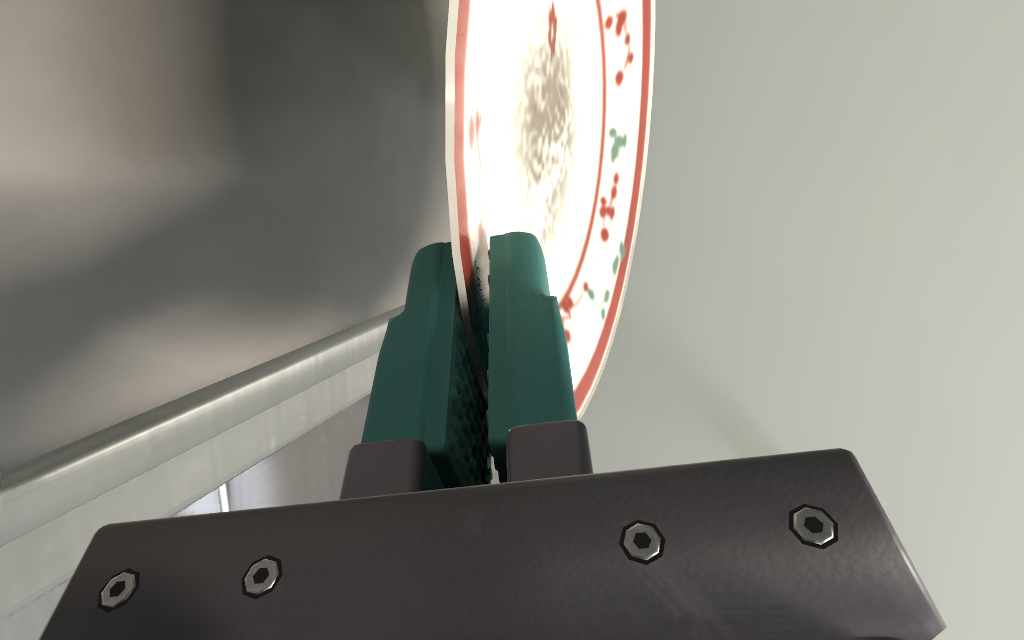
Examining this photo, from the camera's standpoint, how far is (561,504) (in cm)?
6.4

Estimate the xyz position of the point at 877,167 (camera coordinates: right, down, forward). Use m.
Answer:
(0.217, -0.091, 0.330)

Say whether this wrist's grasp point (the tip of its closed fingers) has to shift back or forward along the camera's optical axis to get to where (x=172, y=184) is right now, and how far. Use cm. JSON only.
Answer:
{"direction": "forward", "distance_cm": 3.8}

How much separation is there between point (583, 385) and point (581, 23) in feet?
0.44

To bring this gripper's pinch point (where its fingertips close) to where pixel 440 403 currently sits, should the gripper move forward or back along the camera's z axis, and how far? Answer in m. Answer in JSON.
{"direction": "back", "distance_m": 0.044}

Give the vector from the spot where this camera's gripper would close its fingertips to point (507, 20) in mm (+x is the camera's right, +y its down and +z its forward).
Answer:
(4, -72, 10)

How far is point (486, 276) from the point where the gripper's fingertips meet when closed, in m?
0.01

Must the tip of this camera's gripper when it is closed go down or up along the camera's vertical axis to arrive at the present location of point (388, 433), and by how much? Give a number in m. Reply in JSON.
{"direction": "down", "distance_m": 0.021}

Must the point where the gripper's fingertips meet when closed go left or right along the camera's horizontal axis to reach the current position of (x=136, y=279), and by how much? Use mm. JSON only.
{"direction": "left", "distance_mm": 105}

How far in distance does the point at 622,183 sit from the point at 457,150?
0.17m

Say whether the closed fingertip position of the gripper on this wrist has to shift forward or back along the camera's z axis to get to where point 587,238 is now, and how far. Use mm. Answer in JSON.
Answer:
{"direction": "forward", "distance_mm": 102}

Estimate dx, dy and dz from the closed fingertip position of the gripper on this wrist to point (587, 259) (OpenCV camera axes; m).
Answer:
(0.037, -0.021, 0.101)

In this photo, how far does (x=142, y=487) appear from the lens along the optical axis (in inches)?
6.70

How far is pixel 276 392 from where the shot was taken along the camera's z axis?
215 millimetres

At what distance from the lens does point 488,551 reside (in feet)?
0.20

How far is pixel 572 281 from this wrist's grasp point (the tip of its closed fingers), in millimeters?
95

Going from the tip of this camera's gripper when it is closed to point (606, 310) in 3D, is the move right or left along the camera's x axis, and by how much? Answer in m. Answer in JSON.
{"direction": "right", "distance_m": 0.047}

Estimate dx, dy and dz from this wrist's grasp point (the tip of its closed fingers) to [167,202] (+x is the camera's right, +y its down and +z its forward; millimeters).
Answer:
(-99, -31, 37)

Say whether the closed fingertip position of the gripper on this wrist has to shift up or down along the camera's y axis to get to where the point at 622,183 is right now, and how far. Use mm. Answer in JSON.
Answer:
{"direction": "up", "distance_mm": 57}
